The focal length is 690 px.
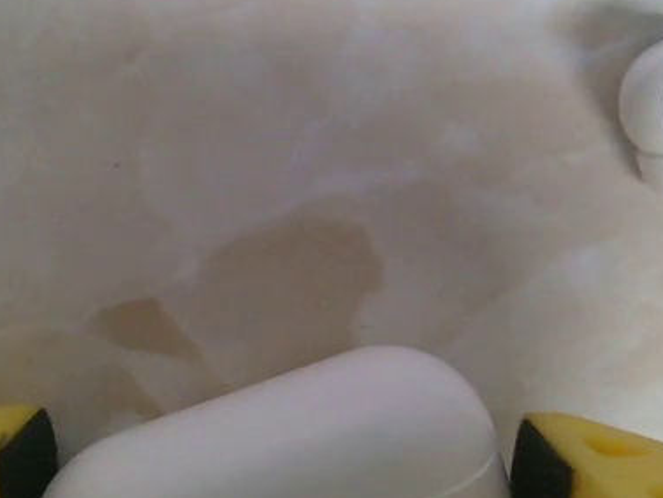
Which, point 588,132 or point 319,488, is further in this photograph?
point 588,132

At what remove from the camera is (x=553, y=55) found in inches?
3.92

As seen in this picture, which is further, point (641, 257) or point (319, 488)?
point (641, 257)

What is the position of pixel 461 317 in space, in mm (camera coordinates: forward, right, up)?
(103, 19, -10)

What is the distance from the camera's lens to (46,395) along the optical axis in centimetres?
9.4

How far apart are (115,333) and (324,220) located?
33 mm

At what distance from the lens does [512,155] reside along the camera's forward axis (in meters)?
0.101

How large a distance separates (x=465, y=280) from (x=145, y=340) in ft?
0.151

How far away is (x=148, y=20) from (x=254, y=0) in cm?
1.5

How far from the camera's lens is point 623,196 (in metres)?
0.104

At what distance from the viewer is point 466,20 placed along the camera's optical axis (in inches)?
3.81

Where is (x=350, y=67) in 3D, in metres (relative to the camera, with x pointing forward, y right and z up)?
(0.095, 0.003, 0.025)

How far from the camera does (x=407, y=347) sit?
0.333 feet

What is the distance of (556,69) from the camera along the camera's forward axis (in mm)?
100

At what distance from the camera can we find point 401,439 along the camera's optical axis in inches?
3.19

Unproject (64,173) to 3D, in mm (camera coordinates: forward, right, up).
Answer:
(90, -36, 10)

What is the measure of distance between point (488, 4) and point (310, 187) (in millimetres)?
36

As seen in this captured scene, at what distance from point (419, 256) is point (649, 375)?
0.133 ft

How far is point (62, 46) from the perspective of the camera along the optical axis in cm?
8.8

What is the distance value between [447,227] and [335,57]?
0.095 ft
